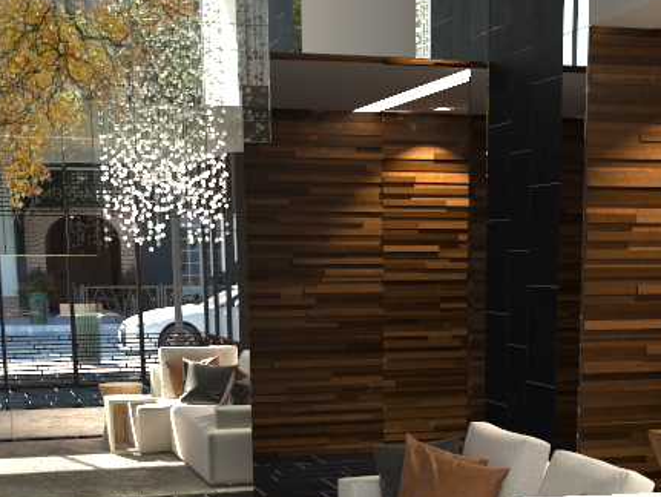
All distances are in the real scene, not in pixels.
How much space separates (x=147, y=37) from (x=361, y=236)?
14.9 feet

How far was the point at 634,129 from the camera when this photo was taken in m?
7.24

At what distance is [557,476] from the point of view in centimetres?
531

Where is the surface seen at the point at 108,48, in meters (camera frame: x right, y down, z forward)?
(-1.08, -0.94, 6.98)

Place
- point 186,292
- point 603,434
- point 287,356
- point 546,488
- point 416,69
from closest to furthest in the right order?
point 546,488 → point 603,434 → point 186,292 → point 416,69 → point 287,356

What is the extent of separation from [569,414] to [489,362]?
1197mm

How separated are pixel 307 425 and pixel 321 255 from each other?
1411 mm

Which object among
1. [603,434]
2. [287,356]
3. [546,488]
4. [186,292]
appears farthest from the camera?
[287,356]

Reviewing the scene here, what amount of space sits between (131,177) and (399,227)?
3.91 meters

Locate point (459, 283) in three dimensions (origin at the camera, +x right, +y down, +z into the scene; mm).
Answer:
(1106, 299, 11560)

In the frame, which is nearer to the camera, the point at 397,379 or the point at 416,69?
the point at 416,69

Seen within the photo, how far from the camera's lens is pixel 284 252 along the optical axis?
11135 millimetres

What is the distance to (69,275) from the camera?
25.6ft

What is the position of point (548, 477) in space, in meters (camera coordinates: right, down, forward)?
(0.90, 0.93, 5.39)

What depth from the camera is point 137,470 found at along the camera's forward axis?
7.89 meters

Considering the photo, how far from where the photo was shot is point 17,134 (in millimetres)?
6853

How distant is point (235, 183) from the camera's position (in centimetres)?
808

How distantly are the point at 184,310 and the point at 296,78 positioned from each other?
210cm

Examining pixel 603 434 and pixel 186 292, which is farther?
pixel 186 292

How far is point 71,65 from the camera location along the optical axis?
6.93 metres

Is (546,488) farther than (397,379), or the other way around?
(397,379)

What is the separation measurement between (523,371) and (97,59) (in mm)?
2949

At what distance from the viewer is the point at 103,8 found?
6.97m
